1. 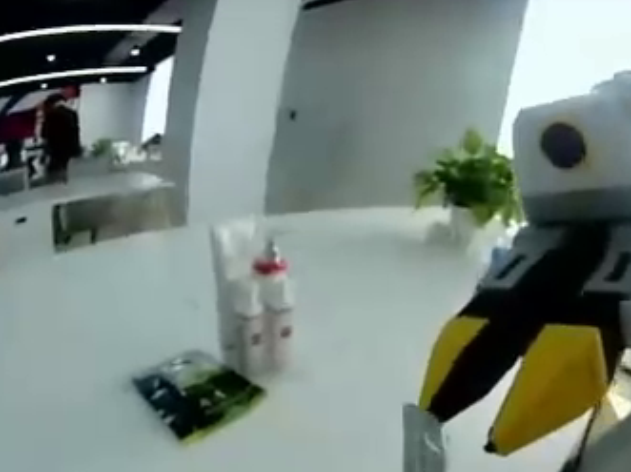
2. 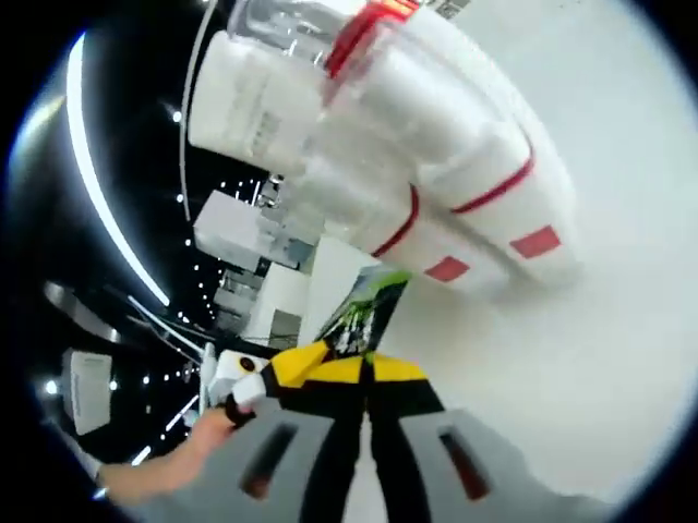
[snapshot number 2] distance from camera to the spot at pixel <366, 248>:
0.08m
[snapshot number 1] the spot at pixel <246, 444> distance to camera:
0.35m
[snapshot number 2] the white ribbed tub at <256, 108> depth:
0.07m
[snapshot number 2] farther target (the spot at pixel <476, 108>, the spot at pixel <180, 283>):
the spot at pixel <180, 283>
